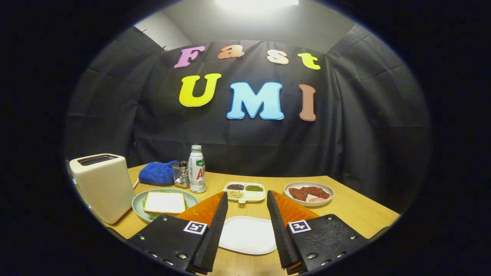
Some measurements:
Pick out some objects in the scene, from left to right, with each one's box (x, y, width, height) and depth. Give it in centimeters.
1. blue cloth: [138, 161, 40, 25], 40.6 cm
2. yellow letter U: [179, 73, 42, 34], 80.2 cm
3. white bottle: [188, 145, 18, 48], 42.0 cm
4. white divided tray: [223, 182, 43, 22], 41.6 cm
5. blue letter M: [227, 82, 57, 38], 78.4 cm
6. red meat: [288, 188, 20, 13], 40.6 cm
7. red meat: [301, 187, 29, 12], 42.2 cm

